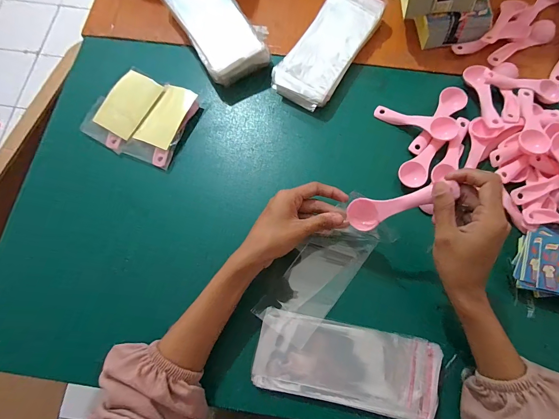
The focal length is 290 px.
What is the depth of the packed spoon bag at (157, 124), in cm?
41.8
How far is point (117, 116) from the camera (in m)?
0.403
